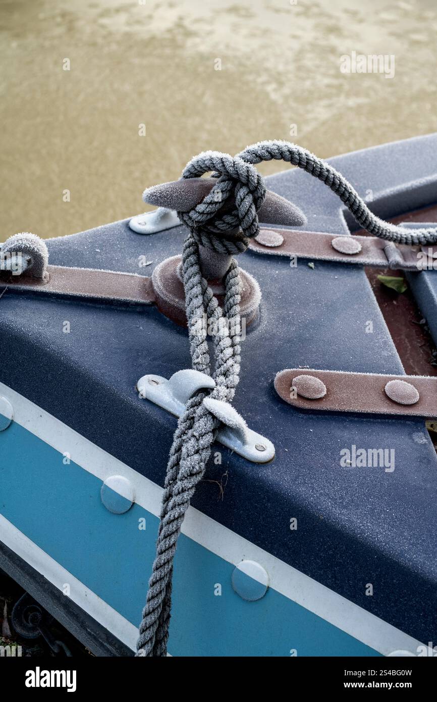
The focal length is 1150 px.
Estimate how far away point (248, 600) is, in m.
1.134
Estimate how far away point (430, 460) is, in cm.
115.7
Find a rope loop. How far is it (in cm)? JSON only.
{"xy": [221, 192], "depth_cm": 115.0}
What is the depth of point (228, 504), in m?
1.138
